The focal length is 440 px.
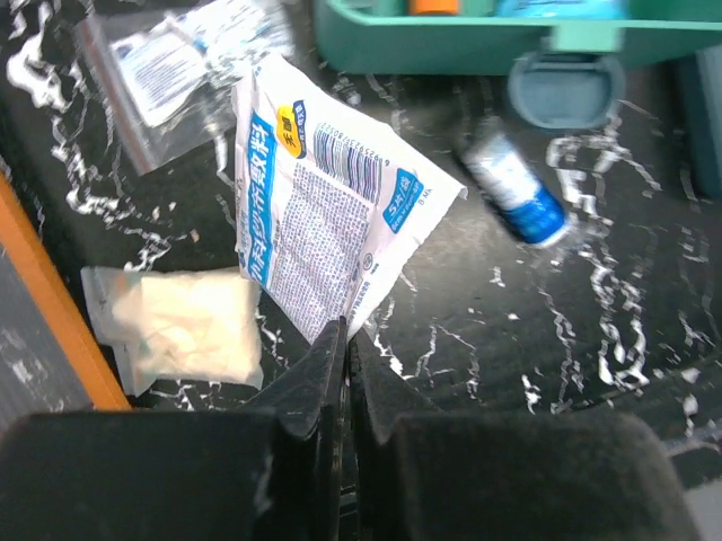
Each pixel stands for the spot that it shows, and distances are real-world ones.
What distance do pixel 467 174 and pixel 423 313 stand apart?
0.10 meters

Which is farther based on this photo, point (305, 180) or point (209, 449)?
point (305, 180)

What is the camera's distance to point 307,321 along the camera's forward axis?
16.5cm

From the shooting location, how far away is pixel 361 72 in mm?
266

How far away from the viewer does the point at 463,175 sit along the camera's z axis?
0.31m

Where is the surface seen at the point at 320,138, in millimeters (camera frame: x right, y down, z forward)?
(-10, -42, 137)

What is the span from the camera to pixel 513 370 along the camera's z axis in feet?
1.14

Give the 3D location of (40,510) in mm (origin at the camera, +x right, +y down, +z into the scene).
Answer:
(-21, 16, 29)

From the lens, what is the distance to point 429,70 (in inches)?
10.04

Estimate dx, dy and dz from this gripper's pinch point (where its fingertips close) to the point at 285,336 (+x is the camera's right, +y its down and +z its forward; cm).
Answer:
(-4.7, 2.7, 17.3)

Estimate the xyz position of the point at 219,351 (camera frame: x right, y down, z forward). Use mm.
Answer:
(-90, 52, 298)

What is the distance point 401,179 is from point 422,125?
0.640ft

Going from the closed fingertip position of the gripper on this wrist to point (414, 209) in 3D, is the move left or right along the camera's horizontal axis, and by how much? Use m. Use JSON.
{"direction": "right", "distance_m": 0.018}

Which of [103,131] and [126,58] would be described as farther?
[103,131]

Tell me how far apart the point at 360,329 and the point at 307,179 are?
53mm

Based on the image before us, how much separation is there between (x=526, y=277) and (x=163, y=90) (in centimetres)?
27.4

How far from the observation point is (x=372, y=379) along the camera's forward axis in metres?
0.09

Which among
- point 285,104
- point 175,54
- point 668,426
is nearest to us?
point 285,104

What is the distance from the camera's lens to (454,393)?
13.73 inches

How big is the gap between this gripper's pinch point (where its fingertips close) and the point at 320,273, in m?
0.02

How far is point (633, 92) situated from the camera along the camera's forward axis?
0.30 m

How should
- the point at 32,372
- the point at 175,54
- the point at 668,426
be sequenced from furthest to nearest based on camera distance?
the point at 668,426, the point at 32,372, the point at 175,54

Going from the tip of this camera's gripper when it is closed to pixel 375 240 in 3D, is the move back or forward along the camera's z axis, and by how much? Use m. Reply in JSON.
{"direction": "back", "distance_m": 0.021}

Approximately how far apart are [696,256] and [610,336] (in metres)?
0.09

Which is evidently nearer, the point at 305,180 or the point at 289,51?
the point at 305,180

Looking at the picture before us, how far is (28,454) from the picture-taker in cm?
3.1

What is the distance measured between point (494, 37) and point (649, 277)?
0.833 feet
